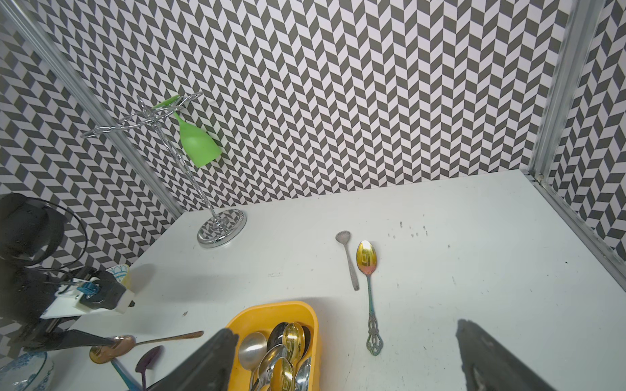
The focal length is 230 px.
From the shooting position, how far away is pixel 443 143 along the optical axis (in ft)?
1.861

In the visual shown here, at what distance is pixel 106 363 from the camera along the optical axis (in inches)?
18.11

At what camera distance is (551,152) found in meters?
0.494

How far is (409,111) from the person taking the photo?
546 mm

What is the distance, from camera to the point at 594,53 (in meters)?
0.379

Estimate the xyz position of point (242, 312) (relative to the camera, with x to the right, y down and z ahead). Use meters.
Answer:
(-0.118, 0.188, 0.391)

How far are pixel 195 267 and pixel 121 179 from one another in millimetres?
422

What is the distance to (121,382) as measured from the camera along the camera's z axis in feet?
1.382

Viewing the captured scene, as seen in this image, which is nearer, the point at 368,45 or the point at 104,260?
the point at 368,45

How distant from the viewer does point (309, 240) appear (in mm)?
562

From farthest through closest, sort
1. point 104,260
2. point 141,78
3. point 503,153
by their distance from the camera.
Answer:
1. point 104,260
2. point 141,78
3. point 503,153

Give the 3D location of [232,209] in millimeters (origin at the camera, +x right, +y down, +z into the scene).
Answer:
(-257, 46, 765)

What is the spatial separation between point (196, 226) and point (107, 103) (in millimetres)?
408

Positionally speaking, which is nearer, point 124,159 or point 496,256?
point 496,256

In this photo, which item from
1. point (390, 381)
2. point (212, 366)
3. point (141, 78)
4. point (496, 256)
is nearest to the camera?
point (212, 366)

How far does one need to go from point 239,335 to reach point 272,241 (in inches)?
9.33

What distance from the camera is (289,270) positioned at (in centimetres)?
50.3

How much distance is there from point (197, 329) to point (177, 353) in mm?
44

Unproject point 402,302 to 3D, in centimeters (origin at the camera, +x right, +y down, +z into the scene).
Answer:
(15.7, 17.5, 37.8)

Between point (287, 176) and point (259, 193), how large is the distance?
0.432 feet

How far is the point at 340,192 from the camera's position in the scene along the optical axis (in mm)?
716

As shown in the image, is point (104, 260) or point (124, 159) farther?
point (124, 159)

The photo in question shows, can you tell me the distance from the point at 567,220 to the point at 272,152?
2.367 ft
